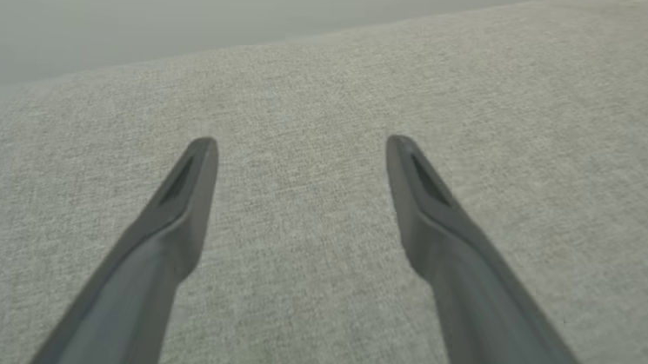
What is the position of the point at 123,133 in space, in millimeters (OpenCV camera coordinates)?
(-91, -22, 185)

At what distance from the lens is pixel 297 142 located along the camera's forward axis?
178 mm

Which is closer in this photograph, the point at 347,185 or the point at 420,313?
the point at 420,313

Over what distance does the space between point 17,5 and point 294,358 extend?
14.93 inches

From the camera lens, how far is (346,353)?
0.118 m

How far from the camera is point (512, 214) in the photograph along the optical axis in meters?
0.151

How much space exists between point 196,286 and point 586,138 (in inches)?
6.32

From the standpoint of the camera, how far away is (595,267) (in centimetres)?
13.7

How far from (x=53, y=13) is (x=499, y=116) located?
363mm

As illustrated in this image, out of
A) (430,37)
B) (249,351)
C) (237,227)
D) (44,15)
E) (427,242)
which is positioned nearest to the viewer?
(427,242)

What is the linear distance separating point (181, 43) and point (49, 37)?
0.118 m

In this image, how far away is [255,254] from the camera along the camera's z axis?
13.9 cm

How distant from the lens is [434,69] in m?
0.223

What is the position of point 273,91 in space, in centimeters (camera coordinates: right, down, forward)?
(-2.5, -4.5, 20.7)

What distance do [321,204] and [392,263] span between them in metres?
0.032

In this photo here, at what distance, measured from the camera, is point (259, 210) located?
15.2 cm

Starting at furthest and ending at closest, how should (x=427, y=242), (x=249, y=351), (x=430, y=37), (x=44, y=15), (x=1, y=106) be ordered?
(x=44, y=15) > (x=430, y=37) > (x=1, y=106) > (x=249, y=351) > (x=427, y=242)

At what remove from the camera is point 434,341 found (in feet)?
0.393

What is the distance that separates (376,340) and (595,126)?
0.136 m

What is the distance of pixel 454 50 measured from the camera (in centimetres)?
23.7

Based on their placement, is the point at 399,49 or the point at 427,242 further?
the point at 399,49

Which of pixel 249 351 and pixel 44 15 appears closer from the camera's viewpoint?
pixel 249 351

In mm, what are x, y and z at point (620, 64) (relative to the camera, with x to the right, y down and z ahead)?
(152, -60, 223)
